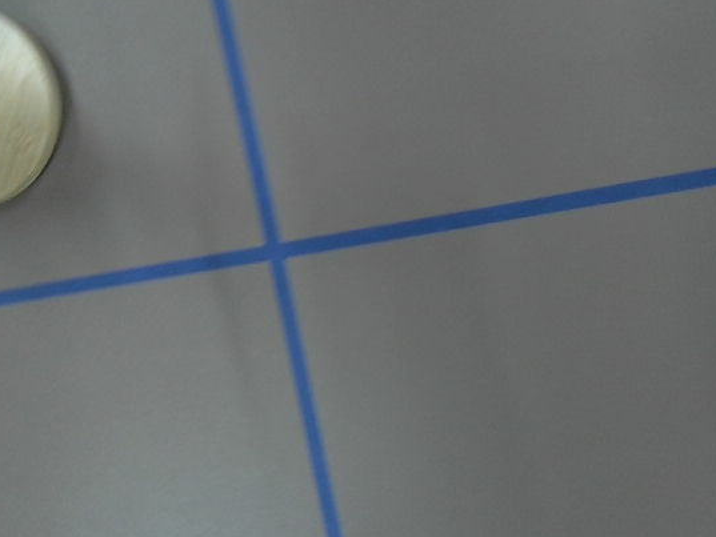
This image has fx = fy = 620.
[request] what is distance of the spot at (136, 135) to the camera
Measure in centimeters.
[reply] It's about 38.7 cm away.
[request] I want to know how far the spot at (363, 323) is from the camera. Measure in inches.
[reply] Looks like 14.9 in.
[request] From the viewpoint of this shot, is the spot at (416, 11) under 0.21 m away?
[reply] No
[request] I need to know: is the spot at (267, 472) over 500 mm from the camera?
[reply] No
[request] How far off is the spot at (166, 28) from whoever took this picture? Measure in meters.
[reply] 0.378 m or so.
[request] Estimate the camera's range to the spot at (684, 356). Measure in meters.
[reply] The camera is 0.354 m from the spot at (684, 356).
